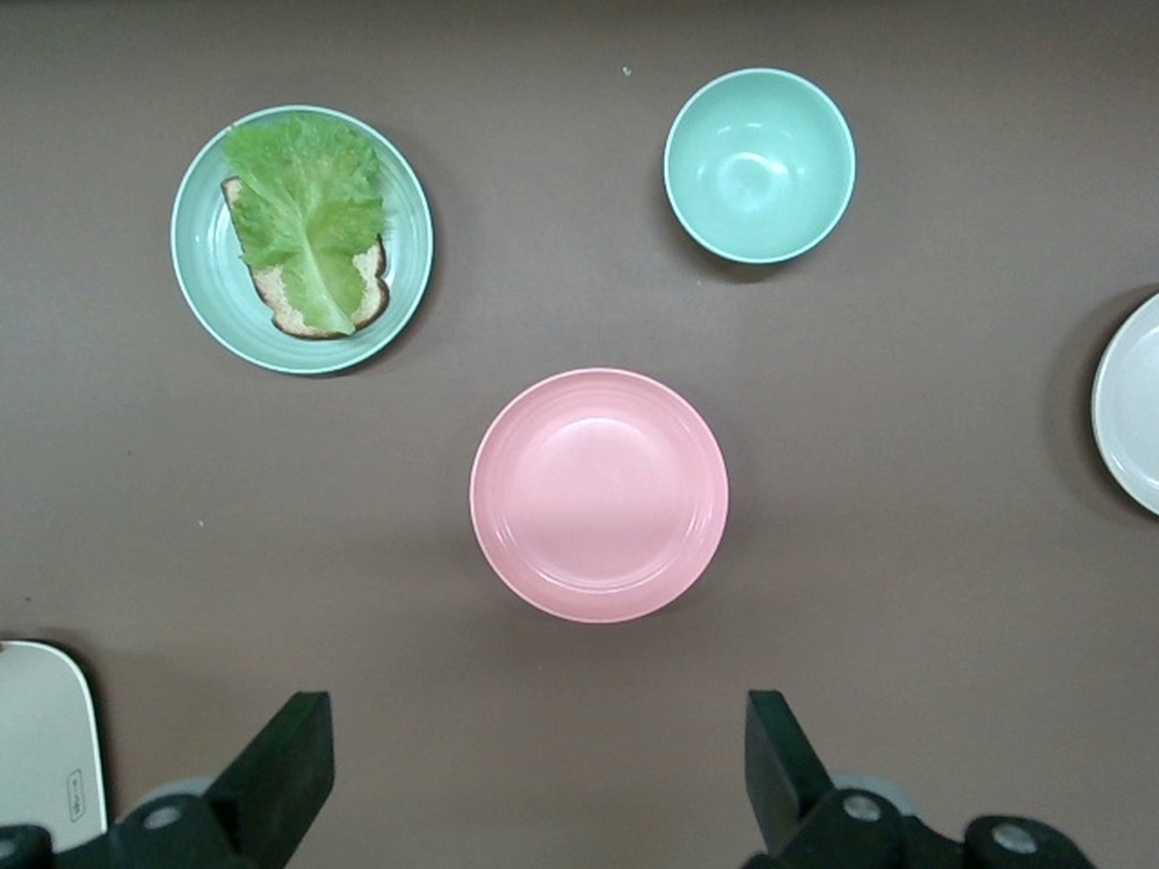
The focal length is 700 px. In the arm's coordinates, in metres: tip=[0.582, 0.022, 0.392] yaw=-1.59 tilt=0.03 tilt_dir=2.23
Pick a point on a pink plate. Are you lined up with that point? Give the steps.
Pink plate: at (598, 478)
Where the gripper would land: (583, 468)
Offset right in the image ~ 0.011 m
Offset up in the image ~ -0.009 m
Image right, in the arm's axes = (cos(yaw), sin(yaw)) = (cos(-1.59), sin(-1.59)) = (-0.019, -1.000)
Image up, in the arm's axes = (-sin(yaw), cos(yaw)) = (1.000, -0.019)
Move = offset right * image right + offset up * image up = 0.011 * (-0.019, -1.000) + (-0.009) * (1.000, -0.019) = (-0.009, -0.011) m
New position = tip + move = (0.582, 0.022) + (-0.009, -0.011) = (0.573, 0.011) m
Distance to move = sqrt((-0.009)**2 + (-0.011)**2) = 0.014 m
Lined up (within 0.02 m)? 0.014 < 0.02, so yes
